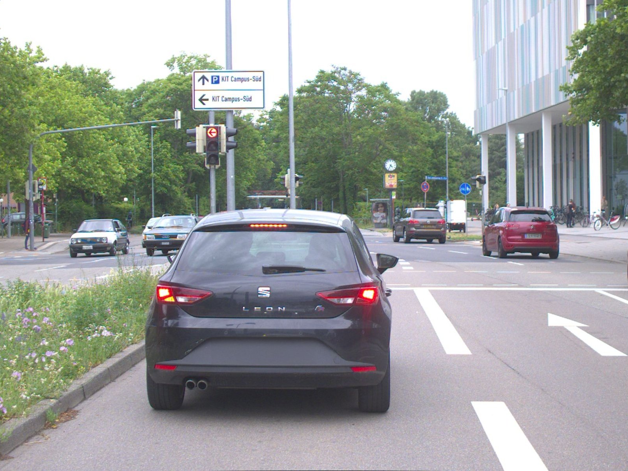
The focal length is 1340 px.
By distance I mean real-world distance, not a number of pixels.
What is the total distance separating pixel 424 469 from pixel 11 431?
97.7 inches

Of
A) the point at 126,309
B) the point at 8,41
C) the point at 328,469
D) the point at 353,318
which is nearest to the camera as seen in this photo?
the point at 328,469

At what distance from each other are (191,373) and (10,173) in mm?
69554

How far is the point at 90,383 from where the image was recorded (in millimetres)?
10017

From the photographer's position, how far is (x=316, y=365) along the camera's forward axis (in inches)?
340

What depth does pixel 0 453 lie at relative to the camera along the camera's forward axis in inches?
300

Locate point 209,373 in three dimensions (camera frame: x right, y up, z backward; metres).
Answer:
(-0.67, -0.89, -8.67)

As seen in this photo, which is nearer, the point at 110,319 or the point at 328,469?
the point at 328,469

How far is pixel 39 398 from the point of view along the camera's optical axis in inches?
350

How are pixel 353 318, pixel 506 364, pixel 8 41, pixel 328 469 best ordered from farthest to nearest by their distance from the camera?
pixel 8 41 → pixel 506 364 → pixel 353 318 → pixel 328 469

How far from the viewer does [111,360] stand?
11.6m

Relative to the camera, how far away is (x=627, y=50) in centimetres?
3642

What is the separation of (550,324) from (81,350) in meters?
7.24

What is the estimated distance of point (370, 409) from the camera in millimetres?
9218

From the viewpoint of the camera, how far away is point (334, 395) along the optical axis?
860cm

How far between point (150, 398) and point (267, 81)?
23781 mm

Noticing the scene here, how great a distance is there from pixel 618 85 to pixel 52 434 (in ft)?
99.8

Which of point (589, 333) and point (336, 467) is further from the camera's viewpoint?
point (589, 333)

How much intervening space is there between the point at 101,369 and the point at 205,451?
2831 mm

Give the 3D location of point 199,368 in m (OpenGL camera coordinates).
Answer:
(-0.74, -0.85, -8.67)

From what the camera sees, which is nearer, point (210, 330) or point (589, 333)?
point (210, 330)

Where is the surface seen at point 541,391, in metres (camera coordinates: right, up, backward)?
(1.86, -1.26, -10.99)

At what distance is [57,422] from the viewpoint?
8785 mm
